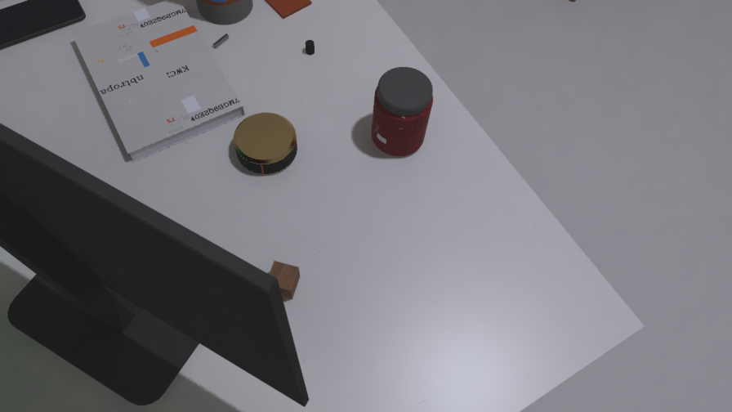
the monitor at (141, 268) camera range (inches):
14.8
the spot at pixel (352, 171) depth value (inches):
31.2
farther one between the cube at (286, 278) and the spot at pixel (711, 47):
spot at pixel (711, 47)
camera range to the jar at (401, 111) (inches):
28.1
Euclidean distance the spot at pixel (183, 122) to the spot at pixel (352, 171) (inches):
9.6
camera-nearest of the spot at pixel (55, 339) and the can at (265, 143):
spot at pixel (55, 339)
